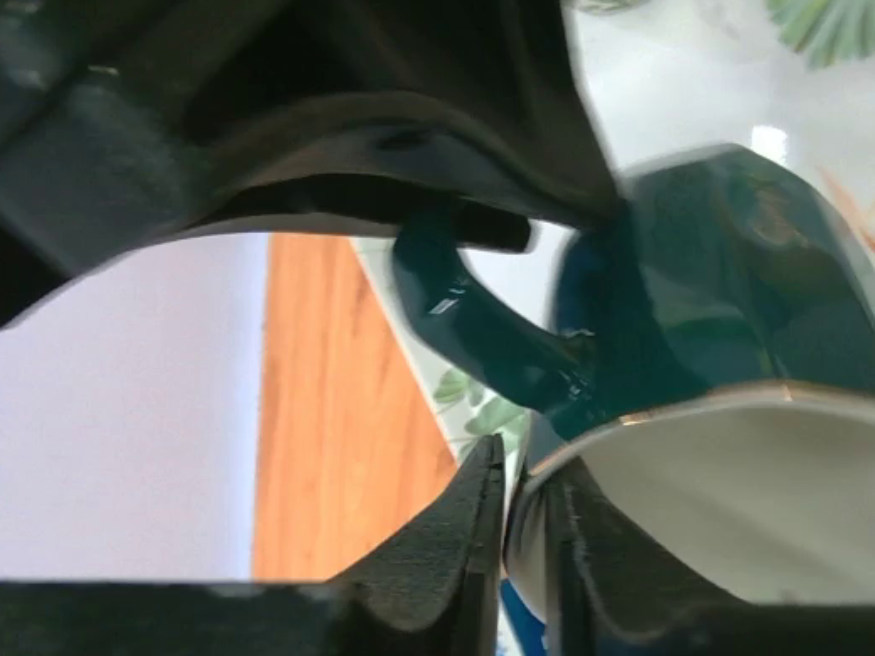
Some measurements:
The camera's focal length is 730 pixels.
**To avoid a collision with the mug @ x=708, y=378, should the gripper sidestep left or right?
a) right b) left**
b) left

**From the camera's view, to reach the mug @ x=708, y=378, which way must the handle @ x=494, y=344 travel horizontally?
a) left b) right**
b) right

